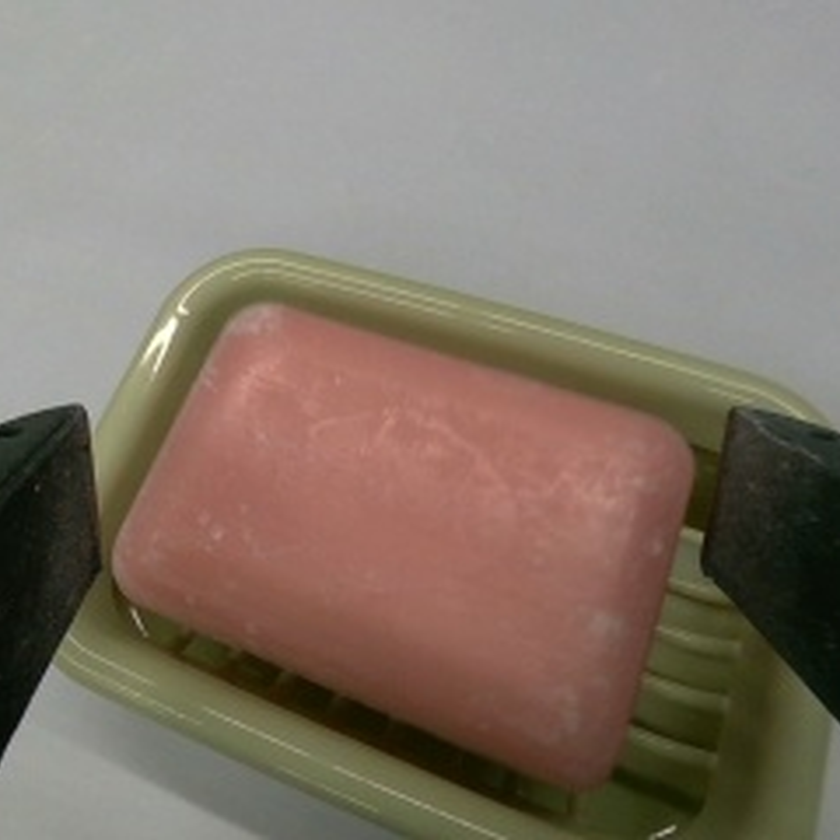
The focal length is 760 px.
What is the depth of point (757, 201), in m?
0.17
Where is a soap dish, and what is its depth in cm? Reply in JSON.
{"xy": [719, 775], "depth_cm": 10.6}
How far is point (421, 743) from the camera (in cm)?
11.0
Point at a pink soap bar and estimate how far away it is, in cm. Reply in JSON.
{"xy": [407, 512], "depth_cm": 10.9}
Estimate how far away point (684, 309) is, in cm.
16.6
